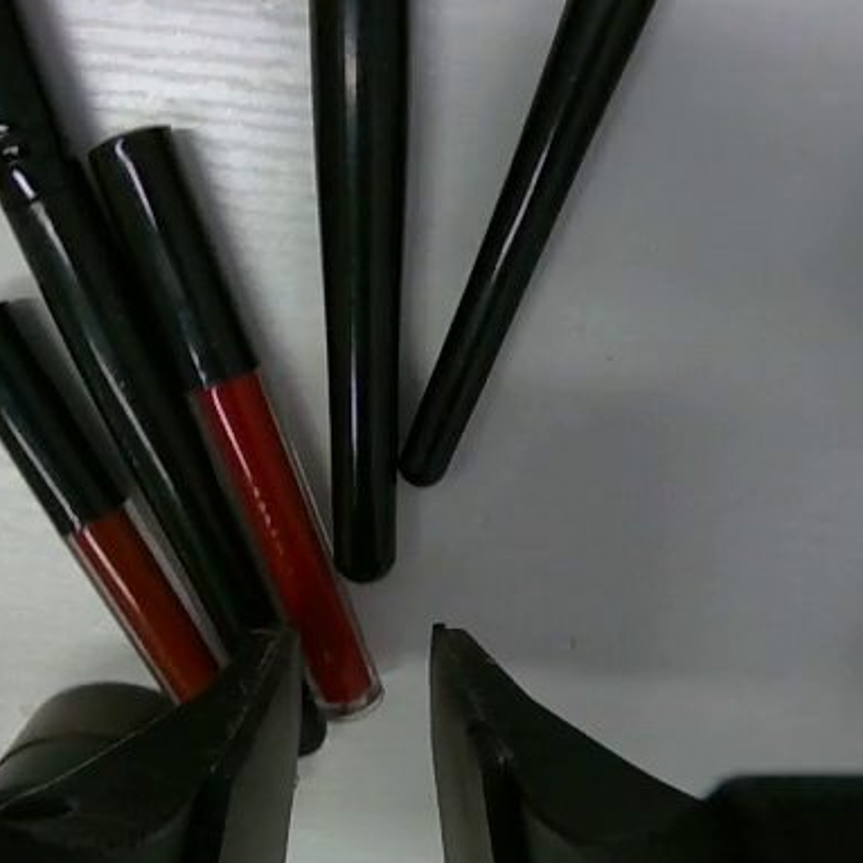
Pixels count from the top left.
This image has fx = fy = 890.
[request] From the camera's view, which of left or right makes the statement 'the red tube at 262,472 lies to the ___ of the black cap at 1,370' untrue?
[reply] left
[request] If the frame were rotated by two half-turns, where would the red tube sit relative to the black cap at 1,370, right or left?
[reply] right
